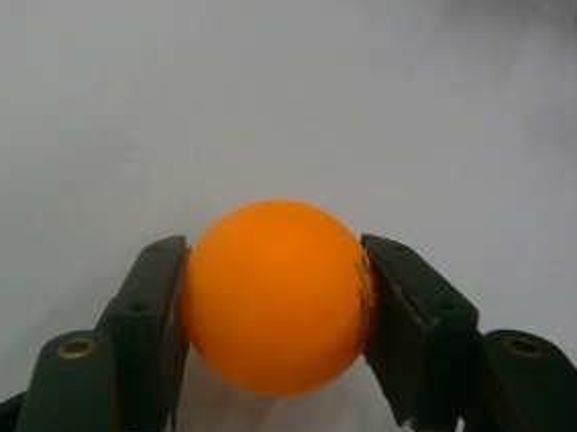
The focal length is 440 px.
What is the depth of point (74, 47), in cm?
18.1
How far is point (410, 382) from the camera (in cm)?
7.1
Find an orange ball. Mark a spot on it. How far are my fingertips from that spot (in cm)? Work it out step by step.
Where the fingertips would meet: pixel (268, 274), depth ≈ 11.4 cm
Orange ball: pixel (276, 300), depth ≈ 6.8 cm
Forward = object depth - fingertip depth = 6.8 - 11.4 = -4.6 cm
Right of the fingertips ≈ -0.3 cm
Down from the fingertips ≈ 0.1 cm
Distance = √(forward² + right² + down²) = √((-4.6)² + (-0.3)² + 0.1²) = 4.6 cm
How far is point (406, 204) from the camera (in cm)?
16.3
